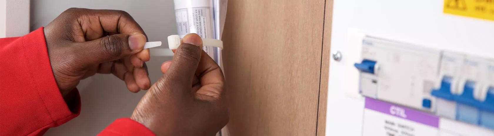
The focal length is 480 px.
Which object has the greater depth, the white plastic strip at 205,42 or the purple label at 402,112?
the white plastic strip
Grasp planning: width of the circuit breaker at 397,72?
~60mm
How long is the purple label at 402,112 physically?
~62mm
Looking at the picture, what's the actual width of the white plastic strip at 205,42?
~7mm
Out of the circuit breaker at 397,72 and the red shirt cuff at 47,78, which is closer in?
the circuit breaker
